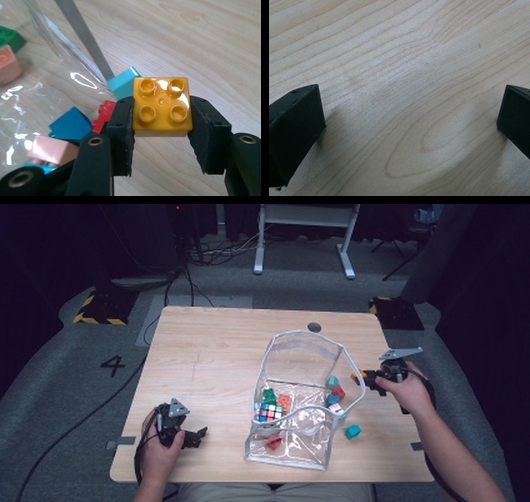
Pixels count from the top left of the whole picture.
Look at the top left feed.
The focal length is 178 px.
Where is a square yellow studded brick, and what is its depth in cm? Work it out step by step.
Pixel: (161, 107)
Endpoints: (135, 104), (189, 104)
Apparent span = 189 − 135 = 54 px
Physical span ≈ 2.9 cm
Distance from the camera = focal length × physical span ÷ apparent span = 178 × 2.9 ÷ 54 = 9.6 cm
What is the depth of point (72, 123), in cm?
15.7
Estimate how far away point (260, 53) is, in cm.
21.0
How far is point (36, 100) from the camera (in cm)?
20.8
